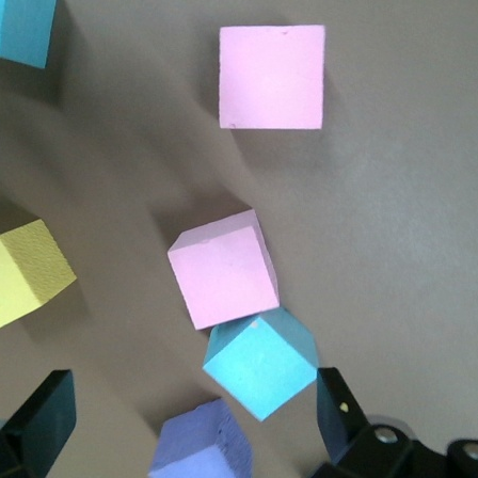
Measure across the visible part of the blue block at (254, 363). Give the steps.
Real size ≈ 8.0 cm
Endpoints: (227, 391), (298, 320)
Size in pixels = √((298 − 227)² + (391 − 320)²) = 100 px
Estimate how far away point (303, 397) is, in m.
0.36
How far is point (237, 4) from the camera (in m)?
0.29
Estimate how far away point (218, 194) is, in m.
0.33
